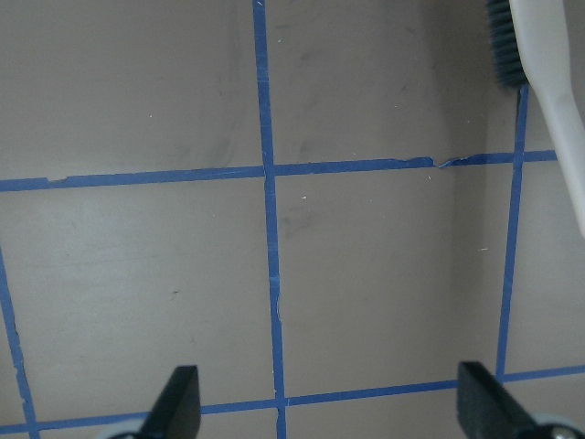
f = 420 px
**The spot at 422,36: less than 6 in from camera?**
No.

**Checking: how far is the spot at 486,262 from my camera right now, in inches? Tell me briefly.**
It's roughly 16.8 in from the lens.

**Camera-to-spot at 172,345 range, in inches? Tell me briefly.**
That's 16.2 in.

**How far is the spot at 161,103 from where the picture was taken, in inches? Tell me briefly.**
About 14.1 in.

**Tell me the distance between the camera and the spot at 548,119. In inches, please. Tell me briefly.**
The spot at 548,119 sits about 13.3 in away.

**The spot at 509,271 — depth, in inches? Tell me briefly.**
About 17.0 in from the camera.

